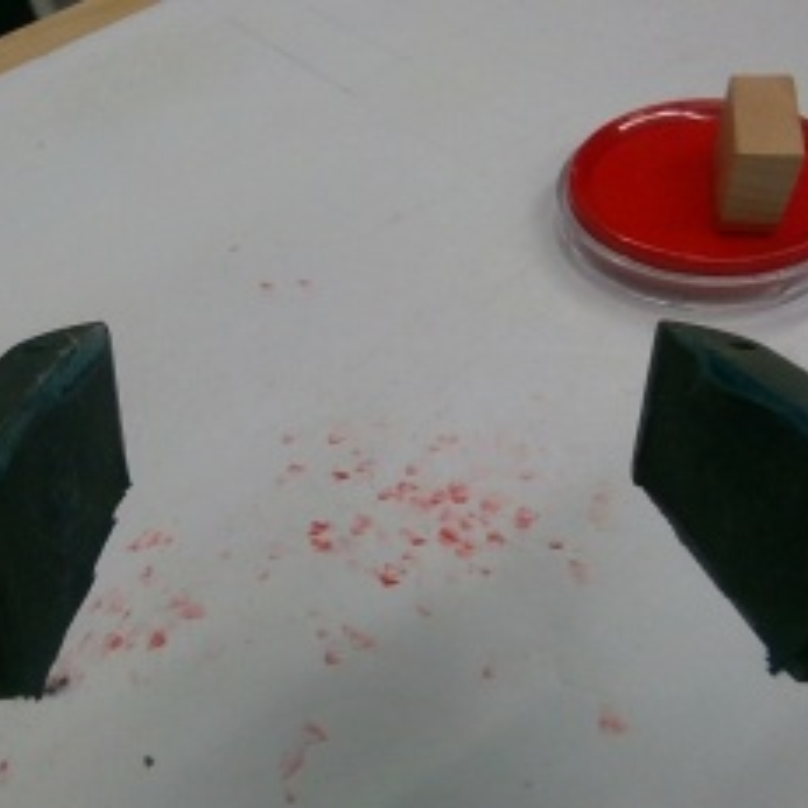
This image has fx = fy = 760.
(1) Would the NumPy slice img[:, :img.shape[1] // 2] include the part of the red dish near (652,187)?
Solution: no
(2) Nudging the wooden block near (760,148) so it sits further from the image's vertical centre line means moving it which way, right or left?
Solution: right
(3) If the image were rotated a full 360 degrees, which side would the red dish near (652,187) be on, left or right?
Solution: right
